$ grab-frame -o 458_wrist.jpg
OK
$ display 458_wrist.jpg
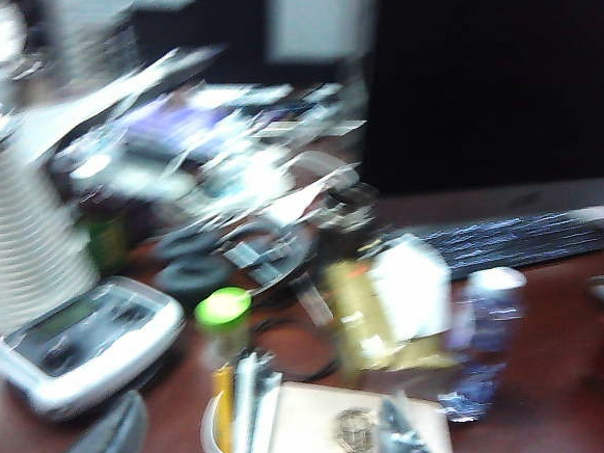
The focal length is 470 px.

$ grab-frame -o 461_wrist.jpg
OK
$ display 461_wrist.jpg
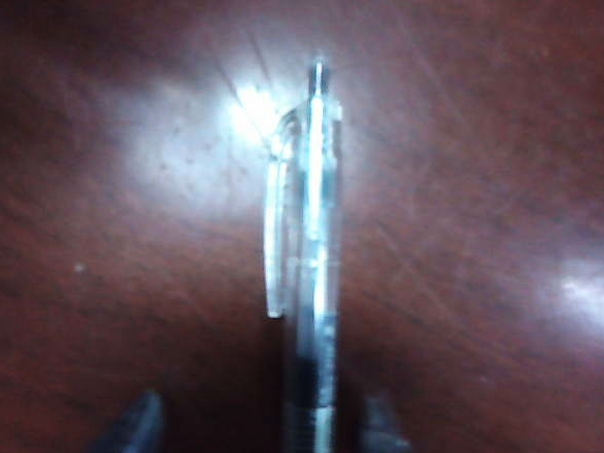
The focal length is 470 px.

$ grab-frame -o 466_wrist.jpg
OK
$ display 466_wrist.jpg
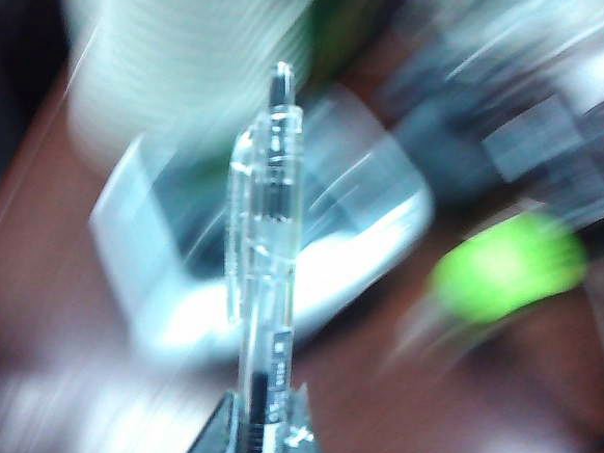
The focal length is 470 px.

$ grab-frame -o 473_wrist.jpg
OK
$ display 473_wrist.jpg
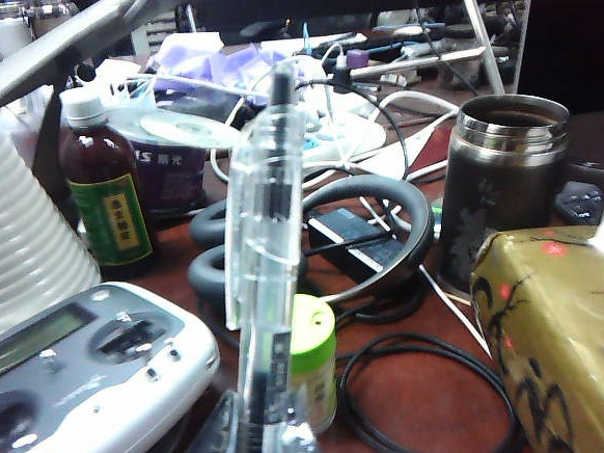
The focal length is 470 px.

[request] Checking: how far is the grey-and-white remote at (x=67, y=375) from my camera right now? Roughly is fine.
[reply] About 11 in
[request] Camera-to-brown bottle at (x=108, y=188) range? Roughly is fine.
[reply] About 16 in
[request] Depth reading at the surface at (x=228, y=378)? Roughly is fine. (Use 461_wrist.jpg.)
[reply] About 4 in
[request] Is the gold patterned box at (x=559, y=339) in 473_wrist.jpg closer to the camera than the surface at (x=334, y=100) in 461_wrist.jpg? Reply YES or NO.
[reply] NO
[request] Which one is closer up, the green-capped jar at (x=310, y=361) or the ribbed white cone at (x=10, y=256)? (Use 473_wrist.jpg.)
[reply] The green-capped jar
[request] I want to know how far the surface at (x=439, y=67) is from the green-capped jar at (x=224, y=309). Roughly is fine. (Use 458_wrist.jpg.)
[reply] About 17 in
